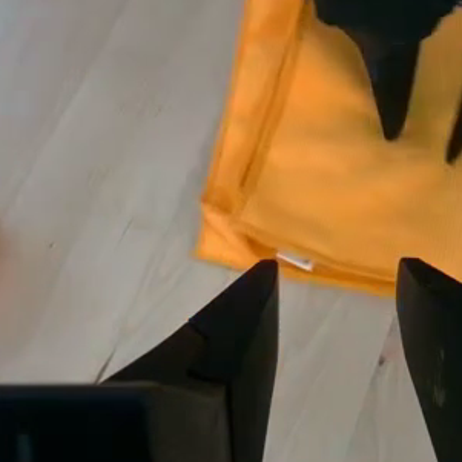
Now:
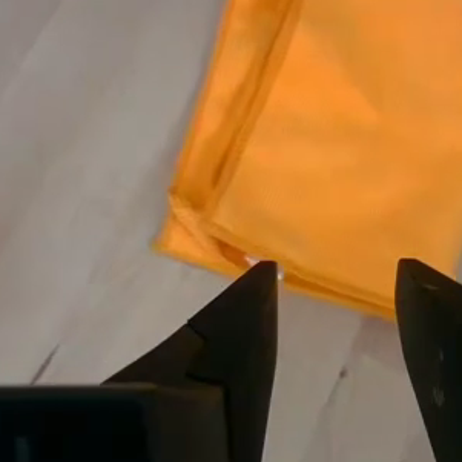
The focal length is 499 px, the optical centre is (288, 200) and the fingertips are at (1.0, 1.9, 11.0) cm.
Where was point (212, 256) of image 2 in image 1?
[244, 255]
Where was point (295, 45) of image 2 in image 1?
[303, 59]
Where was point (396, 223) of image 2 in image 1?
[416, 214]
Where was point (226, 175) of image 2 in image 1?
[251, 179]
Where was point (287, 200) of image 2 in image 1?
[311, 197]
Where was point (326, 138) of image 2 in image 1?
[341, 139]
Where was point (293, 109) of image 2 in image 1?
[308, 116]
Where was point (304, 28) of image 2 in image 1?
[311, 42]
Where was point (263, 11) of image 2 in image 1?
[273, 36]
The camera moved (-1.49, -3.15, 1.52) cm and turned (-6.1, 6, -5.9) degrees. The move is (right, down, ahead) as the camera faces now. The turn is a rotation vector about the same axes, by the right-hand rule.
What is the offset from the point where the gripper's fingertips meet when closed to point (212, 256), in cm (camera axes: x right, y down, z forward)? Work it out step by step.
Same point in image 1: (244, 255)
Lens distortion: small
Without the rotation = (244, 255) rotated by (6.1, -6, 5.9) degrees = (188, 195)
Disparity in y = 195 - 256 = -61 px
Pixels from centre = 195 - 200 = -5 px
Depth = (focal length · move down - pixels from centre · move ahead) / disparity = (499 · (-3.15) - (-5) · 1.52) / (-61) = (-1571.85 - (-7.6)) / (-61) = -1564.25 / (-61) = 25.6 cm
Right of the camera = (x - centre x) · depth / focal length = (212 - 288) · 25.6 / 499 = -3.9 cm
Down from the camera = (y - centre y) · depth / focal length = (256 - 200) · 25.6 / 499 = 2.9 cm
Offset = (right, down, depth) - fingertips = (-3.9, 2.9, 25.6) - (1.0, 1.9, 11.0) = (-4.9, 1.0, 14.6) cm
Would closing now pinch that exact spot? no
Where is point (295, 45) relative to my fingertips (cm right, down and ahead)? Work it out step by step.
Same point in image 1: (303, 59)
Lens distortion: small
Without the rotation = (303, 59) rotated by (6.1, -6, 5.9) degrees = (268, -1)
Disparity in y = -1 - 45 = -46 px
Pixels from centre = -1 - 200 = -201 px
Depth = (focal length · move down - pixels from centre · move ahead) / disparity = (499 · (-3.15) - (-201) · 1.52) / (-46) = (-1571.85 - (-305.52)) / (-46) = -1266.33 / (-46) = 27.5 cm
Right of the camera = (x - centre x) · depth / focal length = (295 - 288) · 27.5 / 499 = 0.4 cm
Down from the camera = (y - centre y) · depth / focal length = (45 - 200) · 27.5 / 499 = -8.5 cm
Offset = (right, down, depth) - fingertips = (0.4, -8.5, 27.5) - (1.0, 1.9, 11.0) = (-0.6, -10.4, 16.5) cm
Would closing now pinch that exact spot? no
